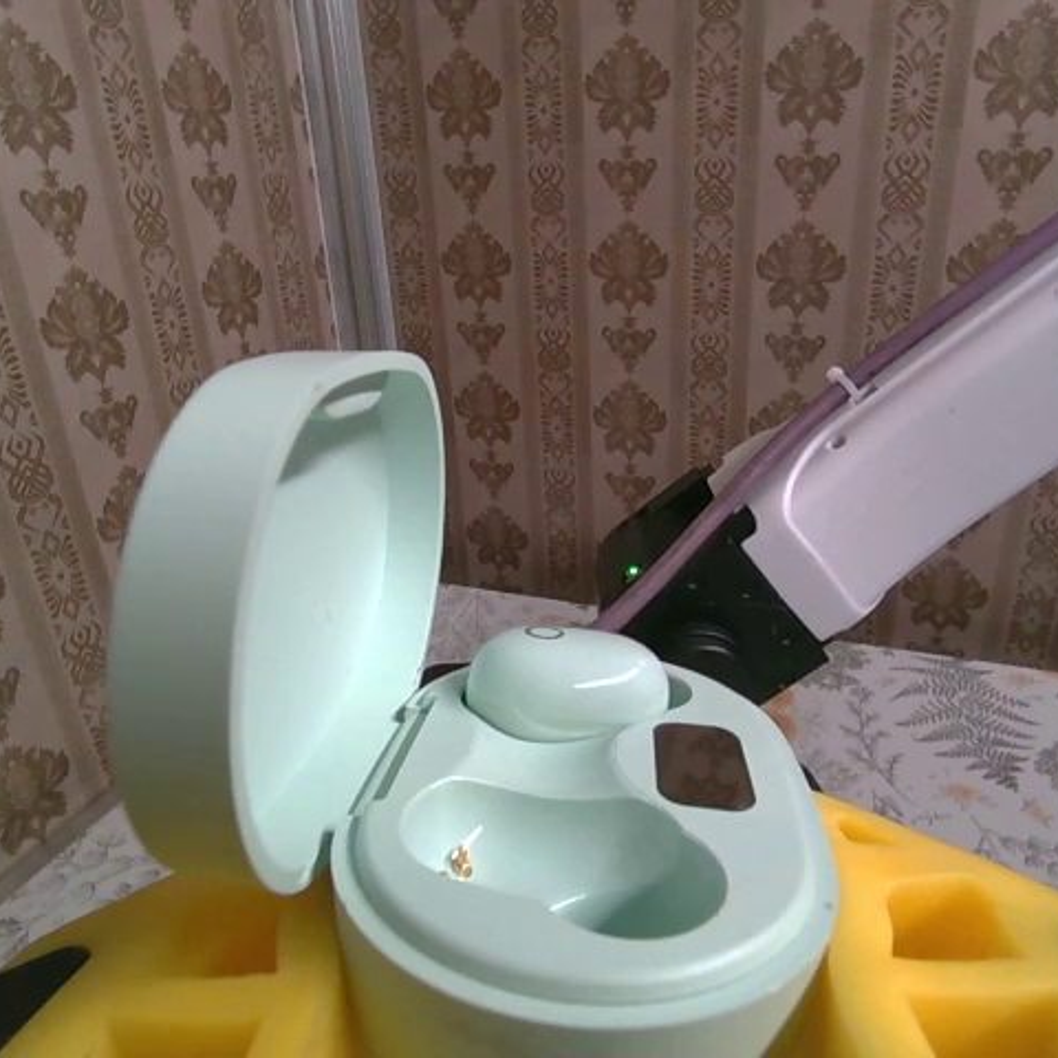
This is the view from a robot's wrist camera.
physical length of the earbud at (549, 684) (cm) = 2.0
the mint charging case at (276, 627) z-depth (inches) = 2.9
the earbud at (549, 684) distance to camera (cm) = 8.2
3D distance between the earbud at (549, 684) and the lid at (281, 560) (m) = 0.027
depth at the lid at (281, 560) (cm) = 7.3
